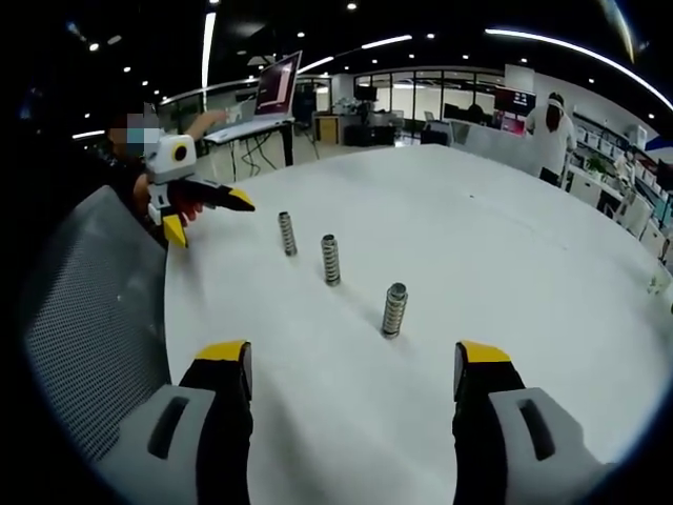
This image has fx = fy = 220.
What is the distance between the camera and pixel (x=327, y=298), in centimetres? Estimated at 22.5 centimetres.
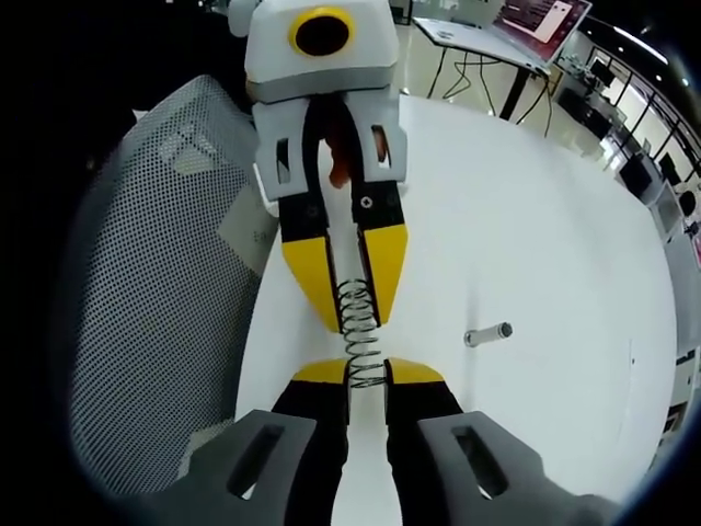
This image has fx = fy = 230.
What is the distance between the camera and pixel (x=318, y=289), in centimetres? Estimated at 11.3 centimetres.
